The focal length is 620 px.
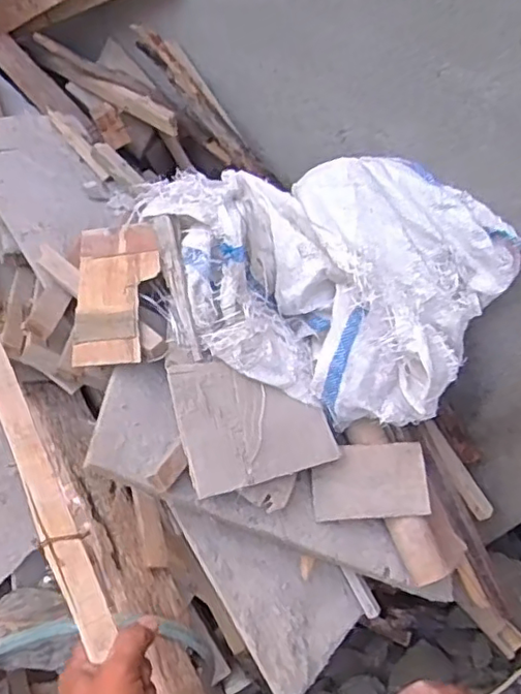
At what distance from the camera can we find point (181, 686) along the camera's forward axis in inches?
28.69

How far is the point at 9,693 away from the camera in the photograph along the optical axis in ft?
3.07

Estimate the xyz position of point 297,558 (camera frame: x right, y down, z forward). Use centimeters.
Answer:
(5.5, 32.2, 94.3)

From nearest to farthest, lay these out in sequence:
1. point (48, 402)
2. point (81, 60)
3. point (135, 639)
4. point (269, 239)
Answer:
1. point (135, 639)
2. point (269, 239)
3. point (48, 402)
4. point (81, 60)

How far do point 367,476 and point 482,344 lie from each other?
0.852 ft

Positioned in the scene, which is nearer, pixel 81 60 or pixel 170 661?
pixel 170 661

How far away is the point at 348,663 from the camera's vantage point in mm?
1249

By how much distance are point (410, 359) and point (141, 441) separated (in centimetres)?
35.7

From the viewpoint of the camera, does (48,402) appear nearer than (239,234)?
No

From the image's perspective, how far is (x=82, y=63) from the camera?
1.14 m

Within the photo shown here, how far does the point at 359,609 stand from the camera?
3.234 ft

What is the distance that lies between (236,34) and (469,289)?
0.51 meters

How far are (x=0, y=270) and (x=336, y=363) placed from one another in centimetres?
54.9

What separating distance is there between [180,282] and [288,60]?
1.198ft

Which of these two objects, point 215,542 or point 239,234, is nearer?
point 239,234

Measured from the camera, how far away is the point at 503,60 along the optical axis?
67.5 centimetres

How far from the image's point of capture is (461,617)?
1267 mm

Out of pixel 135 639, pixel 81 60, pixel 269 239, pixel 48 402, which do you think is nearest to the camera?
pixel 135 639

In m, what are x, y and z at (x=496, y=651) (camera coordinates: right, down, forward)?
(0.464, 0.601, 1.238)

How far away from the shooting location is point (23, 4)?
1099 mm

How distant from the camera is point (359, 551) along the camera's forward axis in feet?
3.04

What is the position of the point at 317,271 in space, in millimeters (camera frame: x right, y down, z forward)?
(75, -100, 837)

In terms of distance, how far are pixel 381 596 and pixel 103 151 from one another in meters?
1.01
